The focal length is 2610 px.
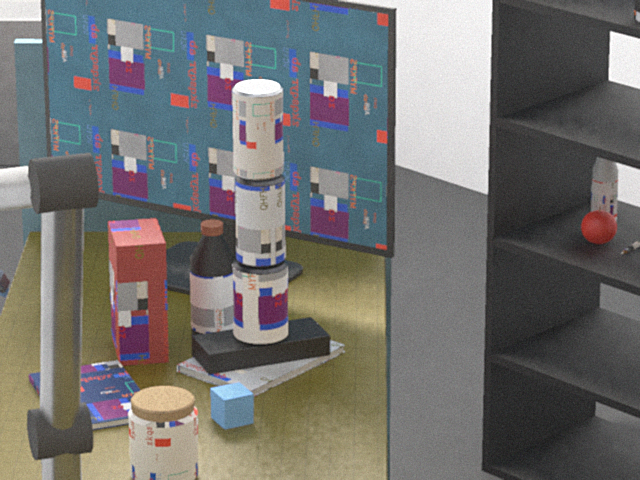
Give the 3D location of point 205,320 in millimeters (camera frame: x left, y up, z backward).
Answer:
(159, -112, -3628)

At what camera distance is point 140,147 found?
3.866 meters

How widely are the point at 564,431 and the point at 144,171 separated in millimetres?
1318

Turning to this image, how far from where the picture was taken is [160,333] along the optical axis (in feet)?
11.686

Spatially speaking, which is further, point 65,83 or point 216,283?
point 65,83

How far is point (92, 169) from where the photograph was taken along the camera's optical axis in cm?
272.5

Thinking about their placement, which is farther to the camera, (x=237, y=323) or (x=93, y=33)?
(x=93, y=33)

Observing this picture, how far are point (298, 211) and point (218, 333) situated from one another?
276mm

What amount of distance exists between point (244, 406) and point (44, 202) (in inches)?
29.12

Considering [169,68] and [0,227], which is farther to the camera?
[0,227]

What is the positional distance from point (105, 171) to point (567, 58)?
1.050 metres

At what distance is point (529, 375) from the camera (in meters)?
4.614

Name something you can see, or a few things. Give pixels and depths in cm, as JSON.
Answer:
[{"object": "can", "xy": [260, 304], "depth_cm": 350.4}, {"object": "box", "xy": [138, 291], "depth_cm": 353.4}]

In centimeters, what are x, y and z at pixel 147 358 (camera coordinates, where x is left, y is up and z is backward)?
(23.6, -16.2, -357.2)

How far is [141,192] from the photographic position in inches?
153.20

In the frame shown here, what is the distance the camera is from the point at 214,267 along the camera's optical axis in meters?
3.598

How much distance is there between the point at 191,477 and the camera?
3226 mm

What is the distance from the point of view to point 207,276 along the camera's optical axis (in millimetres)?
3603
